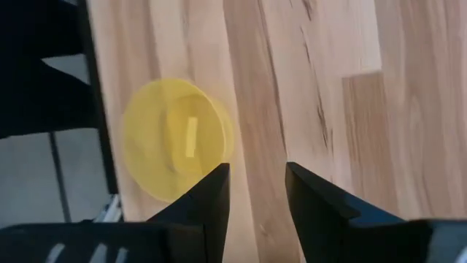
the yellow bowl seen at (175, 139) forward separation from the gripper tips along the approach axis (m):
0.158
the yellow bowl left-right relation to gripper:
left
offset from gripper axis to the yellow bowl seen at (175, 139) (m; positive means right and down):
-0.084, 0.049
